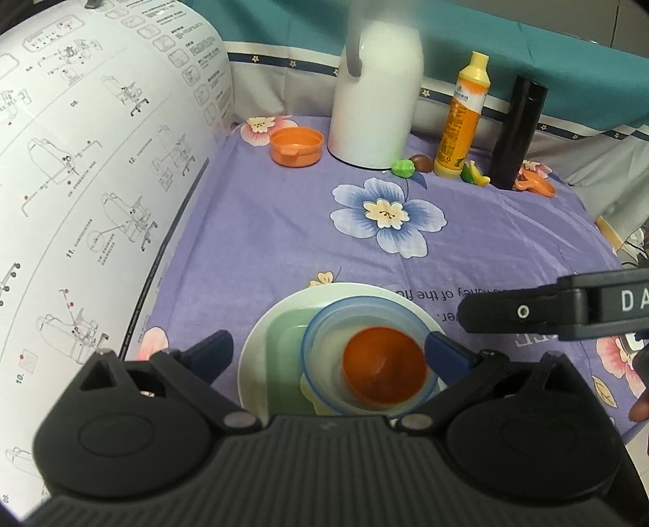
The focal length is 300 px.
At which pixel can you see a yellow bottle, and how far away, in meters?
(463, 121), 0.422 meters

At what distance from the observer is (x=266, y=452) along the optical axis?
0.050 m

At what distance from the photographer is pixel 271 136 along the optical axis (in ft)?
1.557

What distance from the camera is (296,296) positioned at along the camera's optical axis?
0.279 meters

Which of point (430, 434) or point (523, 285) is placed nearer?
point (430, 434)

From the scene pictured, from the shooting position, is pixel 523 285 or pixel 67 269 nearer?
pixel 67 269

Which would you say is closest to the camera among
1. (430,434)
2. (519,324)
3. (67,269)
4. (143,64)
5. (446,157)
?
(430,434)

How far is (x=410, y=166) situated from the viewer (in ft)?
1.556

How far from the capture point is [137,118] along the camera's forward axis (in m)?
0.295

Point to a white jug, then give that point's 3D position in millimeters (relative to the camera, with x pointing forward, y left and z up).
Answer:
[373, 101], at (414, -72, 244)

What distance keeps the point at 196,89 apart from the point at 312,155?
8.97 inches

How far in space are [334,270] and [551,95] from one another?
0.554 metres

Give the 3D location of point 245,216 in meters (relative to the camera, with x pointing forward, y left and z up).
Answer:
(0.375, 0.104, 0.056)

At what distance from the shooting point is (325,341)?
0.215m

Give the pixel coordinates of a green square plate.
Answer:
(288,348)

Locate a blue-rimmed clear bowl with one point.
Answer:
(324, 328)

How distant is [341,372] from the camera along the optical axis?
20.1 cm

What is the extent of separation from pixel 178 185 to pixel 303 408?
33.1 cm

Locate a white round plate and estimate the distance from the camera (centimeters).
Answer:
(259, 345), 24.2 centimeters

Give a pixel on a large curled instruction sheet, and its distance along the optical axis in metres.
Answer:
(81, 202), 0.230 metres

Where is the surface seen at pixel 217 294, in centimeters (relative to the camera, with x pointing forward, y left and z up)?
(29.5, 11.3, -3.6)

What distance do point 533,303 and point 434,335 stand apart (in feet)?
0.168

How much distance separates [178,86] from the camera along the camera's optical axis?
1.172 feet
